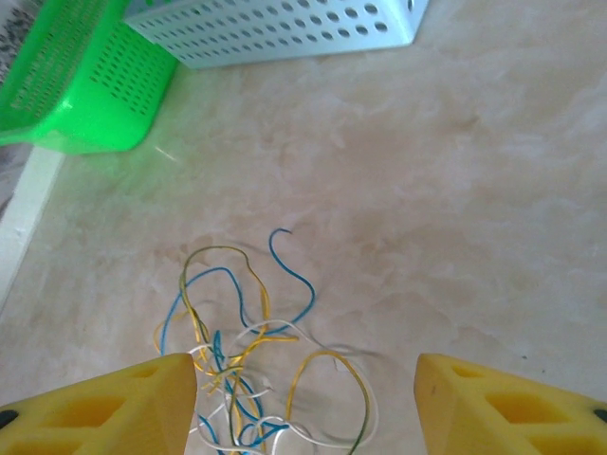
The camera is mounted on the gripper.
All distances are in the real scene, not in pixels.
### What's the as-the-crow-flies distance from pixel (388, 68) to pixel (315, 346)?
19.3cm

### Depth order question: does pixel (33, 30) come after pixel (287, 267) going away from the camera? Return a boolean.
True

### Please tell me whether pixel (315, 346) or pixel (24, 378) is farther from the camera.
Pixel (24, 378)

